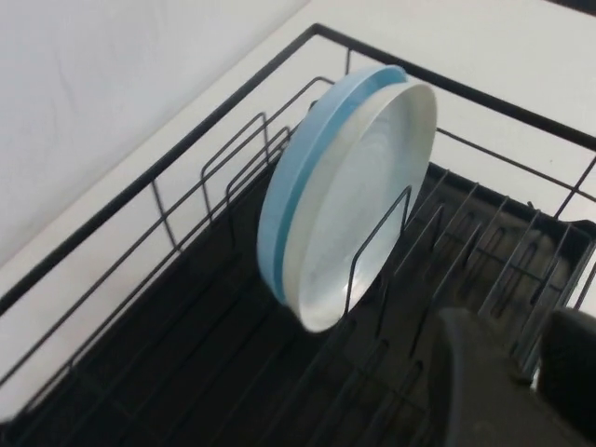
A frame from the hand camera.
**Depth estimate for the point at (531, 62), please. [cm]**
60.0 centimetres

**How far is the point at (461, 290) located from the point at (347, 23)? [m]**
0.381 metres

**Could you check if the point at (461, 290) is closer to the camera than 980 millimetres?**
yes

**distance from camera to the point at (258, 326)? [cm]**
44.8 centimetres

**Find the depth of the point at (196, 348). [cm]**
44.5 centimetres

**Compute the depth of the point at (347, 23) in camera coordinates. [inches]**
26.7 inches

